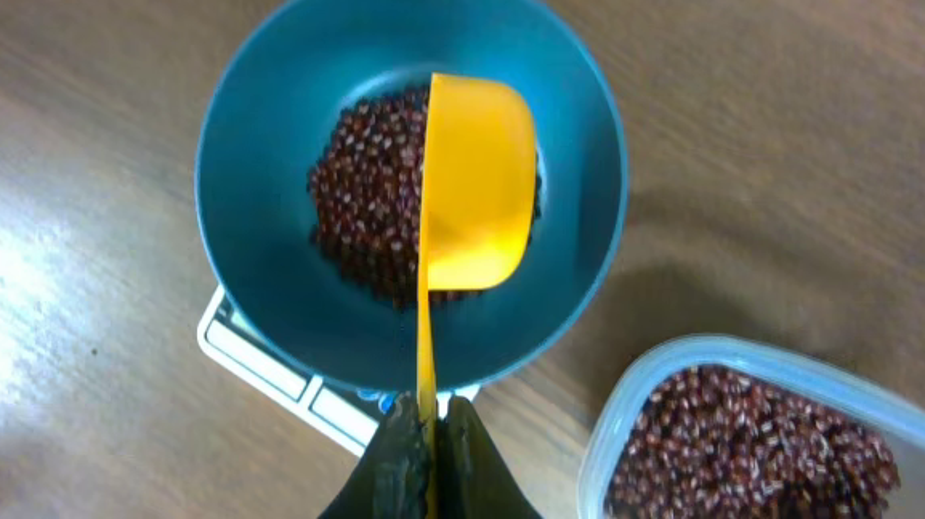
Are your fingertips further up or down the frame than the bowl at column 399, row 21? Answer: down
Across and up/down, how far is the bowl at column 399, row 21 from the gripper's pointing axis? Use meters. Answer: 0.019 m left / 0.059 m up
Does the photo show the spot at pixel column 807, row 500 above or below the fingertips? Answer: below
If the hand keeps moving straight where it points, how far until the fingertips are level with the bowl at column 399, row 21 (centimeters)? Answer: 17.9 cm
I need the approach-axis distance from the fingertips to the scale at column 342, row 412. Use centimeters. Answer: 14.7 cm
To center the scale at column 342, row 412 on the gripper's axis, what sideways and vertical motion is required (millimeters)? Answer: 55 mm left / 141 mm down
